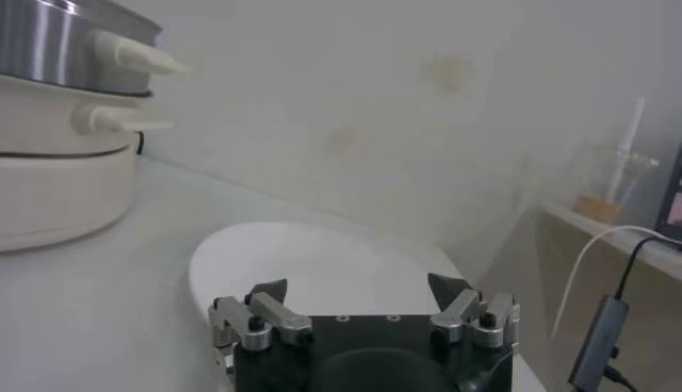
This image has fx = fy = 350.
Q1. Could you estimate how far the surface at (664, 165) is from the camera?
1. 108.0 centimetres
2. 71.8 centimetres
A1. 2

Q2. Which sits in front relative to the camera, the surface at (419, 154) or the surface at (147, 113)?
1. the surface at (419, 154)
2. the surface at (147, 113)
A2. 2

Q3. Tell me if the surface at (368, 134) is farther away than the surface at (112, 281).
1. No
2. Yes
A3. 2

Q4. Which one is more in the foreground, the surface at (179, 248) or the surface at (663, 144)?
1. the surface at (179, 248)
2. the surface at (663, 144)
A4. 1

Q5. Estimate the true distance between the surface at (112, 281) and the surface at (663, 144).
1. 96.2 centimetres
2. 211.6 centimetres
3. 465.4 centimetres
4. 1023.4 centimetres
A5. 1

Q6. How long would a straight line from the surface at (179, 248) to the surface at (368, 134) be?
1. 40.9 centimetres
2. 21.4 centimetres
A6. 1

